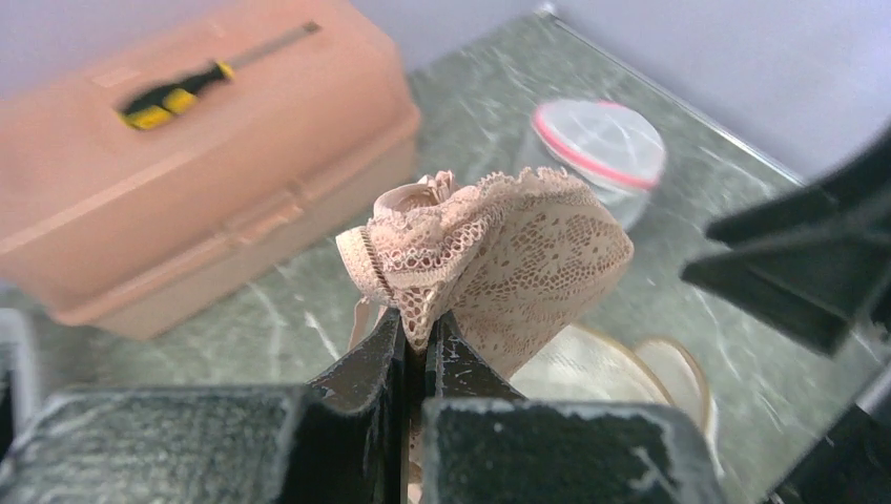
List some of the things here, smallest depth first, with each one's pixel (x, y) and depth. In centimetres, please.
1. pink toolbox: [114, 227], 38.8 cm
2. yellow black screwdriver: [156, 106], 39.9 cm
3. clear plastic jar: [610, 146], 46.9 cm

